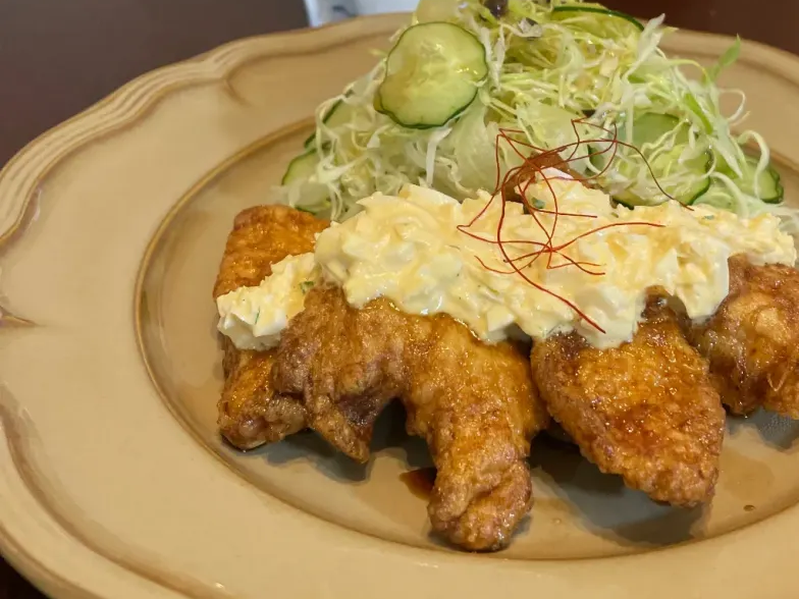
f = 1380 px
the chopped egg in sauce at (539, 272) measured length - 14.0 centimetres
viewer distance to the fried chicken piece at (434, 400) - 31.9 centimetres
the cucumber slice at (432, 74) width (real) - 2.7 centimetres
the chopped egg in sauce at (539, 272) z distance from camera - 33.0 centimetres
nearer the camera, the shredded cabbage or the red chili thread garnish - the red chili thread garnish
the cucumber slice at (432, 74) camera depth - 38.9 centimetres
